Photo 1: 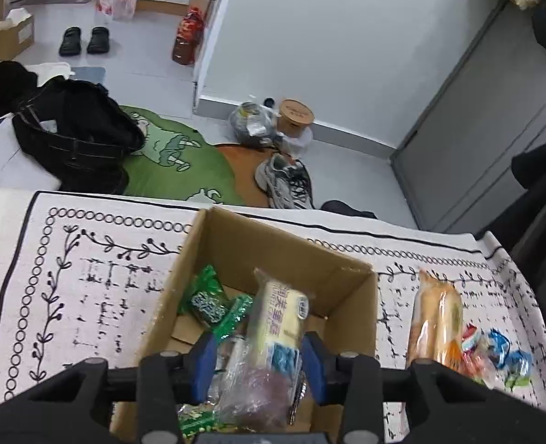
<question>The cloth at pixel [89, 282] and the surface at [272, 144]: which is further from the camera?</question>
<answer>The surface at [272, 144]</answer>
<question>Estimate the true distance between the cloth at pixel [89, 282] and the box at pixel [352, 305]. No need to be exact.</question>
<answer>Around 10 inches</answer>
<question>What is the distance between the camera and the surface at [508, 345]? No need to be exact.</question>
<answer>Around 14 inches</answer>
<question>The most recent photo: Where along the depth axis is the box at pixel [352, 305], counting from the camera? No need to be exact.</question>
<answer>Around 11 inches</answer>
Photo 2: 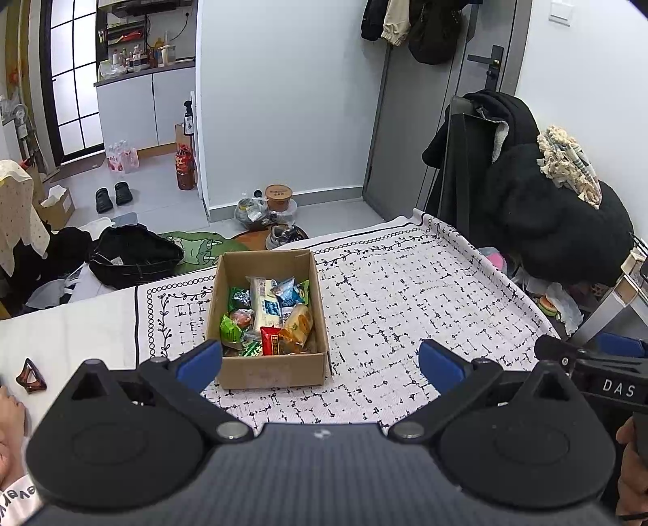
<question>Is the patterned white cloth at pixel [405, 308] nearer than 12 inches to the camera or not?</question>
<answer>No</answer>
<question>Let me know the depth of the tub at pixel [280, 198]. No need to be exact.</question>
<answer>Around 56 inches</answer>
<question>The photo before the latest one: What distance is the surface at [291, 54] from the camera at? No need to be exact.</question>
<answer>Around 46 inches</answer>
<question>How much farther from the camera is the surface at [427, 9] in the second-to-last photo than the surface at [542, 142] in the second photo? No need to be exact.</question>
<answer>18 inches</answer>
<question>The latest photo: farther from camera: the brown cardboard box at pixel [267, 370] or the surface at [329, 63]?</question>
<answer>The surface at [329, 63]</answer>
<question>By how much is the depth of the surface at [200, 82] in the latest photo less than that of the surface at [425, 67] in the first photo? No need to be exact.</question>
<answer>6 inches</answer>
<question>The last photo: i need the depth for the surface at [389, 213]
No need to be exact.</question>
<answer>Around 65 inches</answer>
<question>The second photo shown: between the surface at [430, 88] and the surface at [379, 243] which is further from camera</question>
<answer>The surface at [430, 88]</answer>
